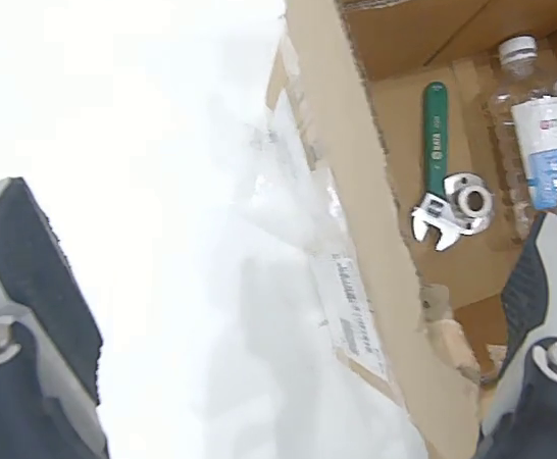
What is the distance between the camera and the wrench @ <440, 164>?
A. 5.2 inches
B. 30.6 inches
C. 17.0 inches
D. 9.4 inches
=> C.
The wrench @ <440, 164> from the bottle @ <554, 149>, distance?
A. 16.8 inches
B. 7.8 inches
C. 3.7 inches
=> C.
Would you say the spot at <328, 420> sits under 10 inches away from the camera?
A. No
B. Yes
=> A.
